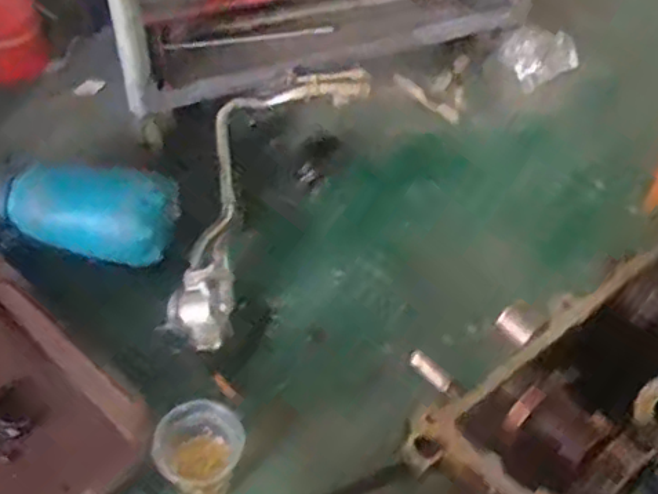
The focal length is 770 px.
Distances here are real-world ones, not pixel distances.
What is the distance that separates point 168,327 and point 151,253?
14.7 cm

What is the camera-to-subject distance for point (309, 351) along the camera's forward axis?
1005 millimetres

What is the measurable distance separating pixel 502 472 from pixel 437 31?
101.6 centimetres

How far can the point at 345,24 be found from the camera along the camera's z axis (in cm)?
126.8

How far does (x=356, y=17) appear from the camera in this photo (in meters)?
1.292

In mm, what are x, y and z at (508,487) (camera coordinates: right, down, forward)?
(87, 118, 382)

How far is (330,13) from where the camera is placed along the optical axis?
1286 mm

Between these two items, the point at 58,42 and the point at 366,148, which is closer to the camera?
the point at 366,148

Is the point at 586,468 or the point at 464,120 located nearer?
the point at 586,468

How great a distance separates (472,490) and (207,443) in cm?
51.1

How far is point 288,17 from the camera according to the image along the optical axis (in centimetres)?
126.5

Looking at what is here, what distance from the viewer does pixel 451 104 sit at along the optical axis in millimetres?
1247

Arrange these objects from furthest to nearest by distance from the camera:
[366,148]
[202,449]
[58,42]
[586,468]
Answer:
[58,42] → [366,148] → [202,449] → [586,468]

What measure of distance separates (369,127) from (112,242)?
0.436m

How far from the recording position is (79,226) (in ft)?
3.264

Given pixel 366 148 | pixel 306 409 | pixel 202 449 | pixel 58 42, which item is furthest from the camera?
pixel 58 42

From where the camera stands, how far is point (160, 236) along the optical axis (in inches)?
41.59

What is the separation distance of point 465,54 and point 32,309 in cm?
80.0

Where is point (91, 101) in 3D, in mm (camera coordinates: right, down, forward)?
(-406, -249, 1292)

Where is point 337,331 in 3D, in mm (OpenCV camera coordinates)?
(10, 112, 1019)

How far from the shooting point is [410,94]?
119.6 centimetres

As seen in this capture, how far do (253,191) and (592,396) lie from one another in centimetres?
80.2

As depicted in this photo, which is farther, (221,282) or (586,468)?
(221,282)
